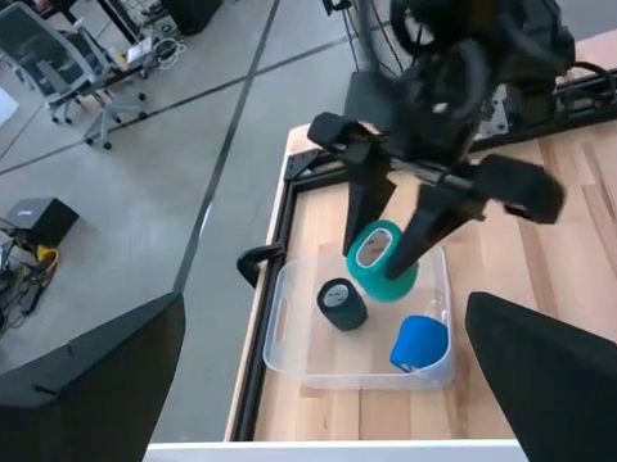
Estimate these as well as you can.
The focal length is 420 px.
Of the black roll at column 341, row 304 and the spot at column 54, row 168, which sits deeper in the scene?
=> The spot at column 54, row 168.
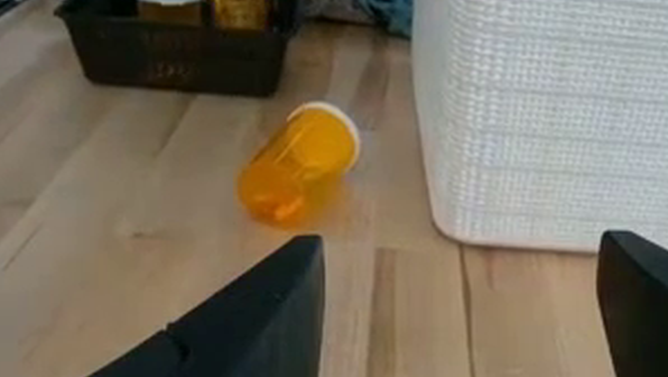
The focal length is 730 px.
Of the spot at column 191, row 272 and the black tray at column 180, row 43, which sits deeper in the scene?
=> The black tray at column 180, row 43.
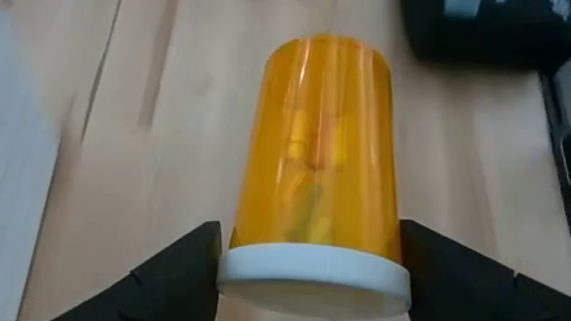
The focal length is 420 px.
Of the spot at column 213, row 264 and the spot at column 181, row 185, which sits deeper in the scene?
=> The spot at column 181, row 185.
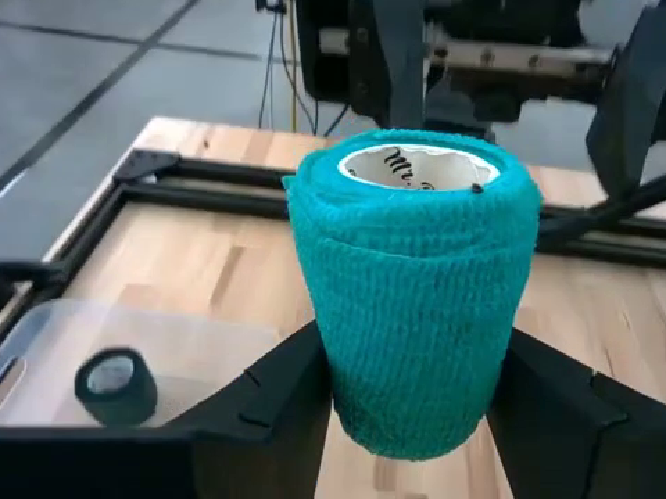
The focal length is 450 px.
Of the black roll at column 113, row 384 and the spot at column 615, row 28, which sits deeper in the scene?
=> The black roll at column 113, row 384.
